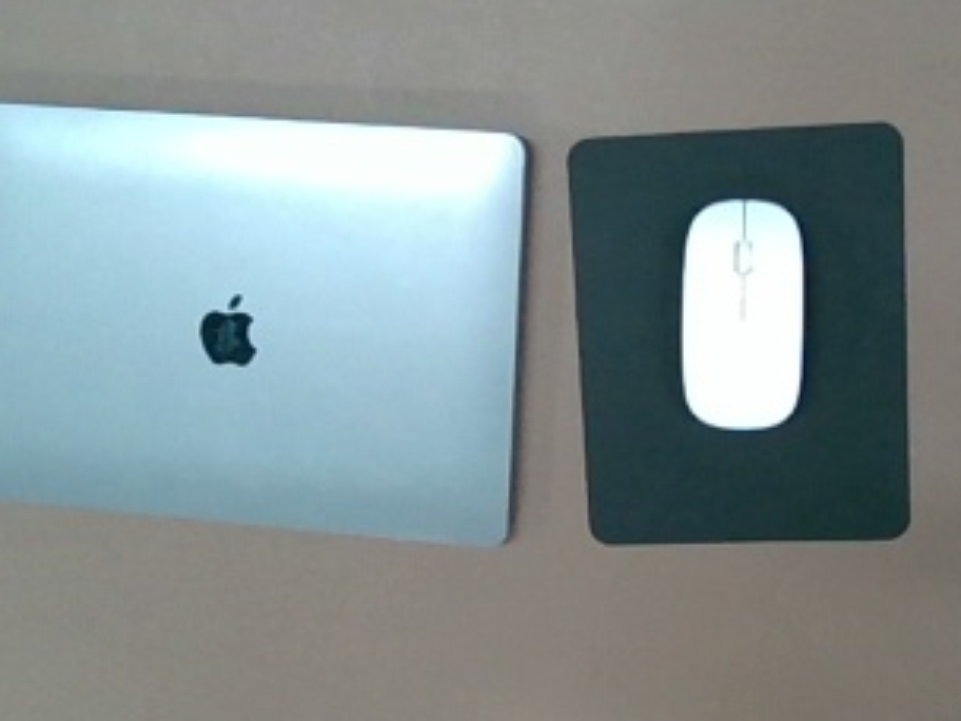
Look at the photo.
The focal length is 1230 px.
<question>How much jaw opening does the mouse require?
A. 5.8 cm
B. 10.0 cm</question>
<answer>A</answer>
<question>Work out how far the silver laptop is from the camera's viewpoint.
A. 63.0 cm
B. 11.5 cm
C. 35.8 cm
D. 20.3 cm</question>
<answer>A</answer>
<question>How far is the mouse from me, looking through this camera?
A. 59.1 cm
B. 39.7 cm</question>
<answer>A</answer>
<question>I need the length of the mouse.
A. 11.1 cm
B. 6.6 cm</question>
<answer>A</answer>
